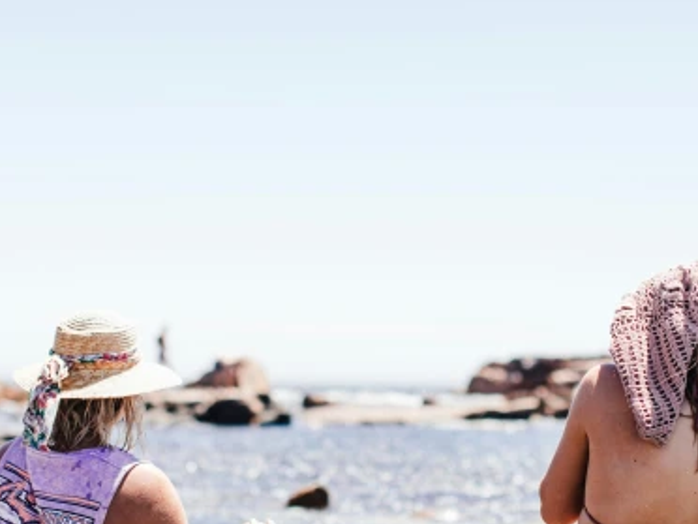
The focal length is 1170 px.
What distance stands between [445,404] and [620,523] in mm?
58821

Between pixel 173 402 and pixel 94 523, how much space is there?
43577 mm

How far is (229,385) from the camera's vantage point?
51626 millimetres

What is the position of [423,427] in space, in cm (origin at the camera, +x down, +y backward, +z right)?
(706, -4963, 317)

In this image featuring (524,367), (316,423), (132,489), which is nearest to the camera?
(132,489)

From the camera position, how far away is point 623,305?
379 centimetres

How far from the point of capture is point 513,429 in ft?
164

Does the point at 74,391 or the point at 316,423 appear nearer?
the point at 74,391

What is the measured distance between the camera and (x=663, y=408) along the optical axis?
3.56 meters

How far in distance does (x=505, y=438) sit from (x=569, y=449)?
40.1m

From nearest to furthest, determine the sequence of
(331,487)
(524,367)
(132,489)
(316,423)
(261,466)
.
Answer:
1. (132,489)
2. (331,487)
3. (261,466)
4. (316,423)
5. (524,367)

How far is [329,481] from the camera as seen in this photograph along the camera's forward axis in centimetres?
2430

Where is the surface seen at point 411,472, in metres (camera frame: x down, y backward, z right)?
(4.98, -27.48, 1.49)

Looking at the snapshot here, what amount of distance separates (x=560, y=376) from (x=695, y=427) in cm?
6502

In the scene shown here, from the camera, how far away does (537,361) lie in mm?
76728

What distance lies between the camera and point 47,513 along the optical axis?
137 inches

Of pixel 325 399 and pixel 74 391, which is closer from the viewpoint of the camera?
pixel 74 391

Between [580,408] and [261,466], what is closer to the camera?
[580,408]

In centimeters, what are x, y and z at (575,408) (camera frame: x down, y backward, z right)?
(46, -366, 71)

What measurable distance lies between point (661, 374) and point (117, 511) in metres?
1.70

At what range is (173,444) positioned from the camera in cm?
3477

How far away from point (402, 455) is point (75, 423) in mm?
30018

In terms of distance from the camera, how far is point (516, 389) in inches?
3039
